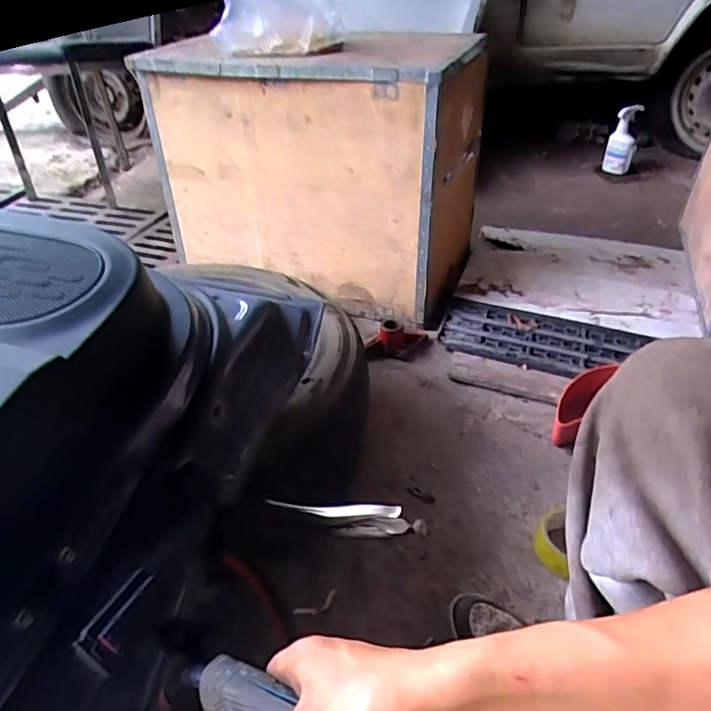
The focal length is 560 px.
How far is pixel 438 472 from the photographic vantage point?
3.048 feet

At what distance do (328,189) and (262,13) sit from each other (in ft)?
1.117

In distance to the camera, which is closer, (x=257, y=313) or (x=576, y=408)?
(x=257, y=313)

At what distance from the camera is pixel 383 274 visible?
1236 millimetres

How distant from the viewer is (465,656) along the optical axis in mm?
275

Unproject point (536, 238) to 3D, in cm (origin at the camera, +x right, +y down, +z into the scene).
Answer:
(49.5, -31.8, 151.9)

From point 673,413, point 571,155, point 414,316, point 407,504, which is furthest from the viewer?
point 571,155

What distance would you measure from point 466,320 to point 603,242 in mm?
523

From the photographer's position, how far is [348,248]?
4.010 feet

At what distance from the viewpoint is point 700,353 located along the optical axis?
0.348 metres

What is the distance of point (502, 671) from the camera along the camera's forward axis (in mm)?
267

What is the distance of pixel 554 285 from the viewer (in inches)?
51.25

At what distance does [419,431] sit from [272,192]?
599 millimetres

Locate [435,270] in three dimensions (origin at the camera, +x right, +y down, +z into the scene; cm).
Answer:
(19.7, -21.0, 136.9)

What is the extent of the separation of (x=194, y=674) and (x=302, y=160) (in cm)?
96.2

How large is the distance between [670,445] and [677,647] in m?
0.119

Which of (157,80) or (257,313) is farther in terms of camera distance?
(157,80)

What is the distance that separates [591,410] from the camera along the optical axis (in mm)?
411

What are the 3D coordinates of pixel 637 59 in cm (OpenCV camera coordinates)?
(87.3, -91.7, 172.4)

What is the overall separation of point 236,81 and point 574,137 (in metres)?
1.463

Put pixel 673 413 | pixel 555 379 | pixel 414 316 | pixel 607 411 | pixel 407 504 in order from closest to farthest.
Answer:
pixel 673 413, pixel 607 411, pixel 407 504, pixel 555 379, pixel 414 316

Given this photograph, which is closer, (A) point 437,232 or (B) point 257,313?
(B) point 257,313

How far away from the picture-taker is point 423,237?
3.702ft
